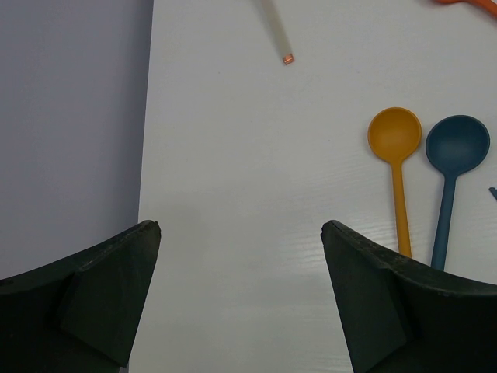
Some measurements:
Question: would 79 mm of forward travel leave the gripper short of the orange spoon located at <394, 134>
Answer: Yes.

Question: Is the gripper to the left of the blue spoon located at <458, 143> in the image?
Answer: Yes.

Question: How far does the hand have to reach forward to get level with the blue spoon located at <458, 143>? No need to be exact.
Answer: 9 cm or so.

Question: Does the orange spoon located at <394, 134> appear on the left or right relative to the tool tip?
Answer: Right.

